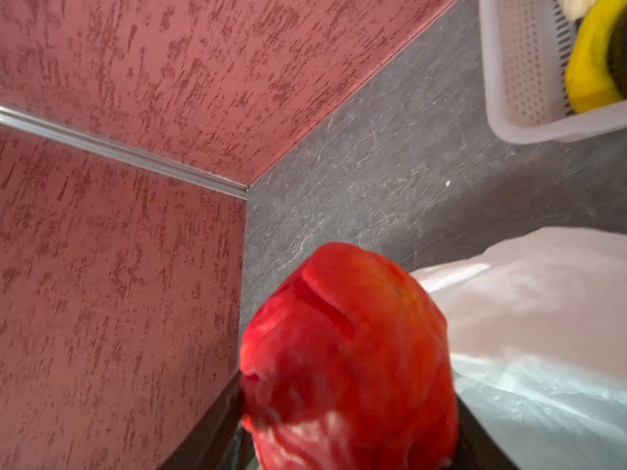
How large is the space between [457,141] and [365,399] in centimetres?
40.2

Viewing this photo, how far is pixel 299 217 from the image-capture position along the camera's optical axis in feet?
2.132

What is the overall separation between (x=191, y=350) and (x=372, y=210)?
0.625 m

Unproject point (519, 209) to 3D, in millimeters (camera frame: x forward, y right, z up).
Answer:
(294, 243, 28)

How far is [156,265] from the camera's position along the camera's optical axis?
0.760 metres

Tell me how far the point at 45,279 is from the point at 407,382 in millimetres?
823

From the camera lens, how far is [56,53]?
525 millimetres

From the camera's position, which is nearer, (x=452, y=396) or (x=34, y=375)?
(x=452, y=396)

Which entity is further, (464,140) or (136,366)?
(136,366)

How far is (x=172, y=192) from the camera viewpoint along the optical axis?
0.839 m

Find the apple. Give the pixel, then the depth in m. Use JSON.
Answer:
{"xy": [346, 346], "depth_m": 0.062}

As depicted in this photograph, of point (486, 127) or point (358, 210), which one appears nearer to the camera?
point (486, 127)

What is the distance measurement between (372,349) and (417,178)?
1.299ft

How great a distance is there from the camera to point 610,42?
228mm

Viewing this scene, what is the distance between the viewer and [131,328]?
68.8cm

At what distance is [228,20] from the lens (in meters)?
0.464

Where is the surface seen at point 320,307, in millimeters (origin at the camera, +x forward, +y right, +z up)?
(68, 2, -17)

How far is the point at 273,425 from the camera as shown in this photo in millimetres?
64
